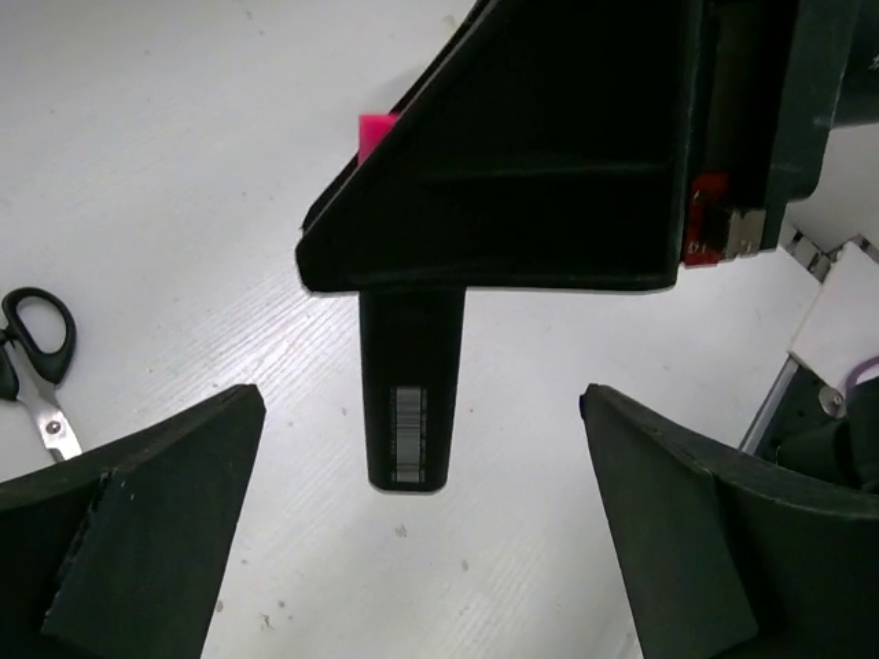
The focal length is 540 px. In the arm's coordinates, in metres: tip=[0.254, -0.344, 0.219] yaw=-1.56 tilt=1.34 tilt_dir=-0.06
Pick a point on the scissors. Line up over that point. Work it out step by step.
Scissors: at (32, 371)
Spot straight below the gripper: (422, 395)
Error right in the image ≈ -0.180 m
Error up in the image ≈ 0.065 m
Image right, in the arm's axes = (cos(yaw), sin(yaw)) = (cos(-1.56), sin(-1.56)) = (0.011, -1.000)
Image up, in the arm's axes = (-sin(yaw), cos(yaw)) = (1.000, 0.011)
Move = error right * image right + error up * image up = -0.180 * (0.011, -1.000) + 0.065 * (1.000, 0.011) = (0.063, 0.181) m
Goal = tip + move = (0.254, -0.344) + (0.063, 0.181) = (0.317, -0.163) m
Length of the move = sqrt(0.063^2 + 0.181^2) = 0.192 m
Lined up to begin with (within 0.02 m)? 0.192 >= 0.02, so no
